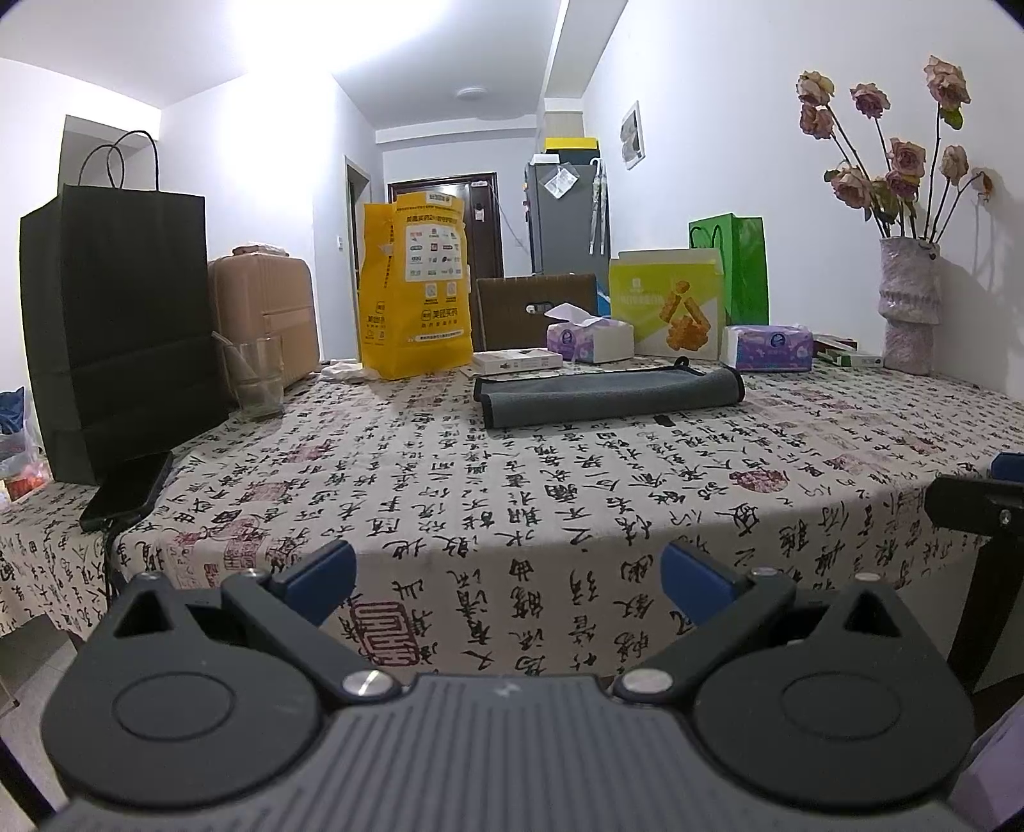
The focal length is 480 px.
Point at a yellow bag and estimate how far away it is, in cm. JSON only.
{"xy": [413, 295], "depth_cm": 75.2}
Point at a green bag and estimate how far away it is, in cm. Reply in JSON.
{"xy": [735, 269], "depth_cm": 79.4}
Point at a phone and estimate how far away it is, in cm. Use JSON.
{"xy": [128, 489], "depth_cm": 33.7}
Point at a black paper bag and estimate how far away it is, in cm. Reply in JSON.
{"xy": [121, 345], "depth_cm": 39.9}
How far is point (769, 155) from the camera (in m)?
1.13
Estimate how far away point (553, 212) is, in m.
3.26
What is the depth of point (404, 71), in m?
3.00
